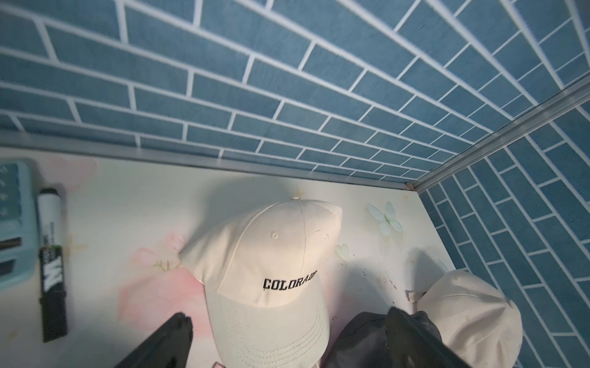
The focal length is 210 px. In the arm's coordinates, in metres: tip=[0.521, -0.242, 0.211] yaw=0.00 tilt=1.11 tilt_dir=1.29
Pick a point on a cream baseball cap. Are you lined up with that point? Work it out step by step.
Cream baseball cap: at (257, 259)
Going straight down, the gripper lands at: (205, 328)
Error right in the picture: about 0.032 m
Error up in the picture: about 0.062 m
Picture right, in the arm's axes = (cos(yaw), sin(yaw)) = (cos(0.00), sin(0.00)) = (1.000, 0.000)
Picture up, in the arm's axes = (-sin(yaw), cos(yaw)) = (0.000, 1.000)
Move = error right * picture right + error up * picture up = 0.032 * (1.000, 0.000) + 0.062 * (0.000, 1.000) = (0.032, 0.062) m
New position = tip + move = (0.521, -0.242) + (0.032, 0.062) = (0.553, -0.180) m
Distance to move = sqrt(0.032^2 + 0.062^2) = 0.070 m
Lined up (within 0.02 m)? 0.070 >= 0.02, so no
